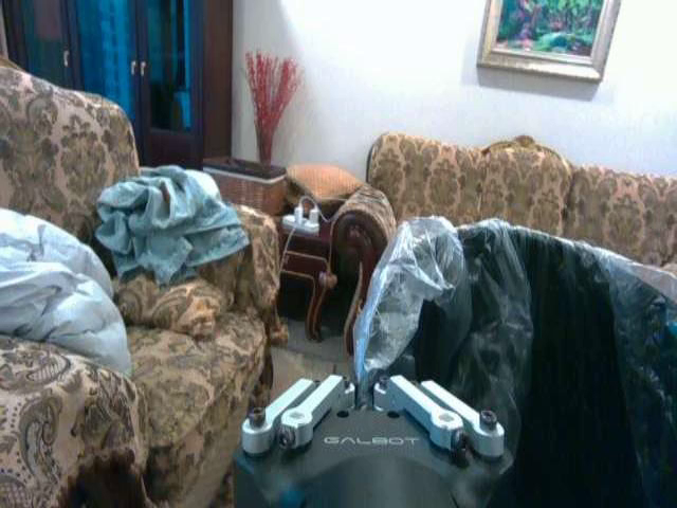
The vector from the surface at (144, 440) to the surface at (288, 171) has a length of 171.6 centimetres.
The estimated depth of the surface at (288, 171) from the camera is 225.9 centimetres.
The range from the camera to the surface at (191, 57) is 225.0 centimetres.
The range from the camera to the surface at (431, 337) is 23.2 centimetres.
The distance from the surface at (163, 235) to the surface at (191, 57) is 149.4 centimetres.
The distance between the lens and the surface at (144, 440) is 69.2 centimetres.
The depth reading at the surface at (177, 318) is 108.1 centimetres.
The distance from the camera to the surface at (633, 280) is 22.9 centimetres.
